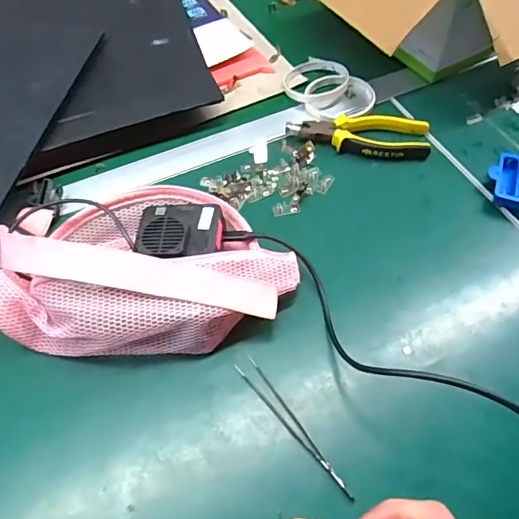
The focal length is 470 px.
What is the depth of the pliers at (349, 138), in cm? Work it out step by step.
Edge pixels: (285, 130), (429, 130)
True span across the line of sight ≈ 16.4 cm
Span in the image = 429 - 285 = 144 px
Depth = focal length * true span / span in the image = 470 * 16.4 / 144 = 53.5 cm
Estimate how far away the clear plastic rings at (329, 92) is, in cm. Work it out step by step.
Edge pixels: (284, 89), (374, 90)
True span across the line of sight ≈ 11.3 cm
Span in the image = sqrt((374 - 284)^2 + (90 - 89)^2) = 90 px
Depth = focal length * true span / span in the image = 470 * 11.3 / 90 = 59.0 cm
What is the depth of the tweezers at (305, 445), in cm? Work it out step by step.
Edge pixels: (234, 365), (353, 502)
True span across the line of sight ≈ 14.4 cm
Span in the image = sqrt((353 - 234)^2 + (502 - 365)^2) = 181 px
Depth = focal length * true span / span in the image = 470 * 14.4 / 181 = 37.4 cm
